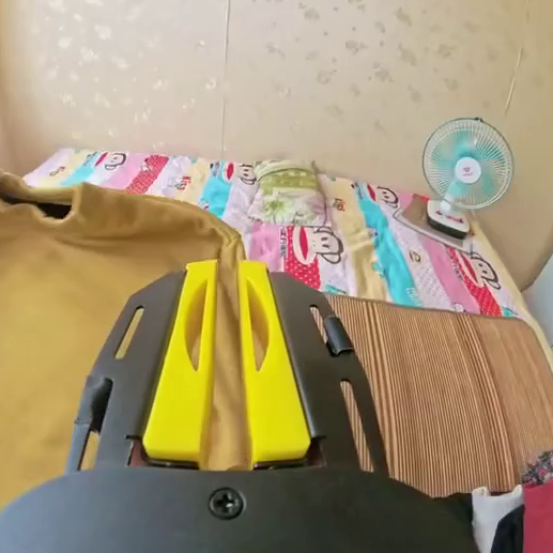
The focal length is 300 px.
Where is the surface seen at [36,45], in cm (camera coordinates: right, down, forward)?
(-121.5, -126.9, 96.7)

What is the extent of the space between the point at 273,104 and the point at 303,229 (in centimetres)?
64.7

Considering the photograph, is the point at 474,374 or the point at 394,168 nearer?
the point at 474,374

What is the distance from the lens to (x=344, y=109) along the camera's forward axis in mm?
1260

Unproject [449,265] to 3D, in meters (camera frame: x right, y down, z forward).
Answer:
(0.675, -0.040, 1.080)

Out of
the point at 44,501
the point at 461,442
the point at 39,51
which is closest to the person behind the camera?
the point at 44,501

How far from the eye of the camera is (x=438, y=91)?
116.5cm

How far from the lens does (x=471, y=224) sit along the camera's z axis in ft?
4.47

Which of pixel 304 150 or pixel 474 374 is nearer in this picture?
pixel 474 374

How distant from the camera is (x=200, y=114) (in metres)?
1.29

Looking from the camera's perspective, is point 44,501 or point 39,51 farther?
point 39,51

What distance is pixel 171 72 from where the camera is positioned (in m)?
1.15

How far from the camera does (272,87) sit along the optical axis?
3.960 ft

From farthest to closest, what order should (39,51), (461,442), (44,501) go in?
1. (39,51)
2. (461,442)
3. (44,501)

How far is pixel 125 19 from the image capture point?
96.5 centimetres

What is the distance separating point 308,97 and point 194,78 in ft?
1.76

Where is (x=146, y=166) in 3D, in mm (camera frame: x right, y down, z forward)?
(-616, -539, 1298)

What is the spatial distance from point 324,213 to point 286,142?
1.514 feet

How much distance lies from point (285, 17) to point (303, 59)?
202 mm

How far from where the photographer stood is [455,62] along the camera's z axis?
3.487 ft

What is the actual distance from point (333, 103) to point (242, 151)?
0.50m

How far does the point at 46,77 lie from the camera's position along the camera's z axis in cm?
109.7

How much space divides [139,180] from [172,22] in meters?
0.76
